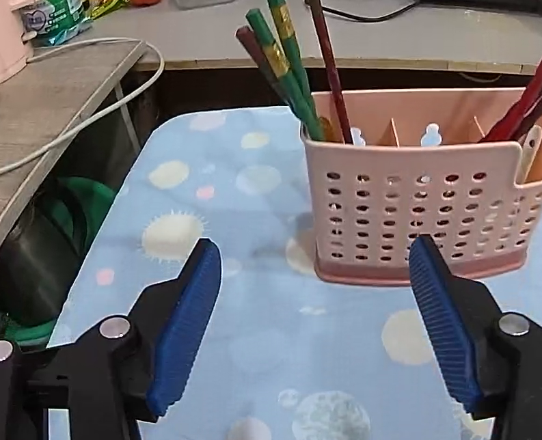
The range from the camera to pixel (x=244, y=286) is 357 millimetres.
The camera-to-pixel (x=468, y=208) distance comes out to 268 millimetres.
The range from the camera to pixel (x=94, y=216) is 683 millimetres.
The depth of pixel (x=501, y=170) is 238 millimetres.
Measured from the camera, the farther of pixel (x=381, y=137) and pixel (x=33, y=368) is pixel (x=381, y=137).
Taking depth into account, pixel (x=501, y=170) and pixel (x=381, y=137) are 97 millimetres apart.
